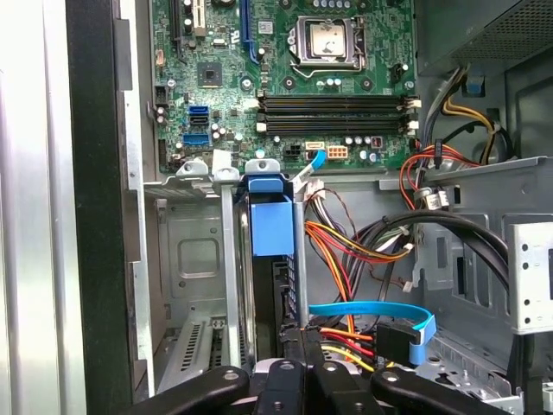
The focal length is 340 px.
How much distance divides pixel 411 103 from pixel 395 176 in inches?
2.79

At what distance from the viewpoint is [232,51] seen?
312 millimetres

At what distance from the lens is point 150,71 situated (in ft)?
0.989

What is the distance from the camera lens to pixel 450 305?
0.988 ft

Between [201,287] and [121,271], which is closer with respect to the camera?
[121,271]

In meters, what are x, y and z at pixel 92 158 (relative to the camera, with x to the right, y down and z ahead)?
(-0.079, -0.023, 0.146)

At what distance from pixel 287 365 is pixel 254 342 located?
64 mm

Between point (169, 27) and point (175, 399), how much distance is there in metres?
0.308

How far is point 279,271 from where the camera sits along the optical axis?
0.585 ft

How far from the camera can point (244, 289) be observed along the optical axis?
17.8 cm

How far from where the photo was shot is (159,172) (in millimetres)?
307

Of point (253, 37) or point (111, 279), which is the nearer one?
point (111, 279)

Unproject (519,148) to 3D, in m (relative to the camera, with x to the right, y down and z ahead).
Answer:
(0.250, -0.065, 0.347)

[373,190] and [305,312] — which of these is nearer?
[305,312]

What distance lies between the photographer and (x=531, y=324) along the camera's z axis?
0.188m

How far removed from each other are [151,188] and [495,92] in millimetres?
367

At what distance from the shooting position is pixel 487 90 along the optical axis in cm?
35.9
